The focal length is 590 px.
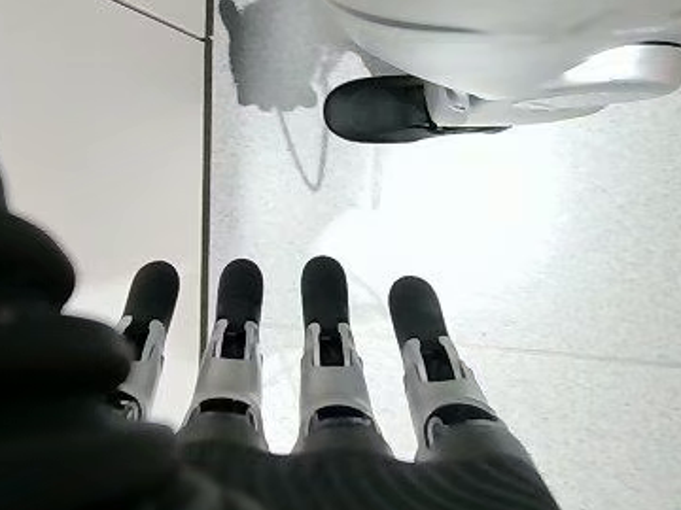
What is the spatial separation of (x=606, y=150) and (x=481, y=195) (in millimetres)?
118

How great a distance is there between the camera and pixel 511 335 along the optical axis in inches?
25.11

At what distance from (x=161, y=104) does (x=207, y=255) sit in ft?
0.696

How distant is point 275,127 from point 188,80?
0.143 m

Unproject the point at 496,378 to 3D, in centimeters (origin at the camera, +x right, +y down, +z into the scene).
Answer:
(15.2, 11.7, 64.8)

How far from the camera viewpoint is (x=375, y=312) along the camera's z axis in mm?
639

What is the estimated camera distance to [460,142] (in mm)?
597

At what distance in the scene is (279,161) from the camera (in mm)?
608

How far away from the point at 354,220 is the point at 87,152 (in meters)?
0.338

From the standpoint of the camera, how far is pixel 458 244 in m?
0.620

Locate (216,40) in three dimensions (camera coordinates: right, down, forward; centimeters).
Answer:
(-12.7, -22.4, 58.0)

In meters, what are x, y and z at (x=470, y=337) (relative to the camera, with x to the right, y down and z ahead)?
(0.127, 0.078, 0.640)

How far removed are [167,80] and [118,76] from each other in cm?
8.4

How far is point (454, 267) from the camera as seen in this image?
0.625 metres

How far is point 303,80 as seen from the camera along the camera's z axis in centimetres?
58.9

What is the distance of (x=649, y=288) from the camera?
618 mm

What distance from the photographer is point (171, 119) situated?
17.54 inches

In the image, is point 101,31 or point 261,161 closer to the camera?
point 101,31

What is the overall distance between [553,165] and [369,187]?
17.4 cm

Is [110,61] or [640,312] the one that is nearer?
[110,61]

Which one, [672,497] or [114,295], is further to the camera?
[672,497]
